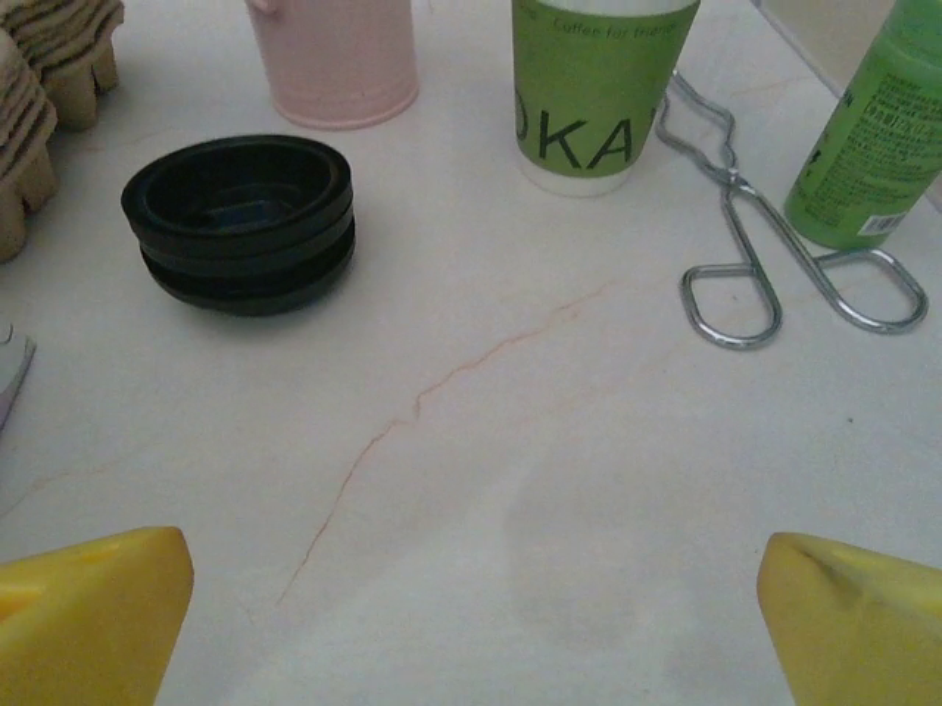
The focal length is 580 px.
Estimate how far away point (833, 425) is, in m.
0.219
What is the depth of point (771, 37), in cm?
40.1
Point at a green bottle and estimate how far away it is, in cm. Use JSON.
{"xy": [875, 161], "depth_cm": 23.9}
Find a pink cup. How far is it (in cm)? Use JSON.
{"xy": [339, 58], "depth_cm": 30.2}
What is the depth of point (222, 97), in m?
0.357
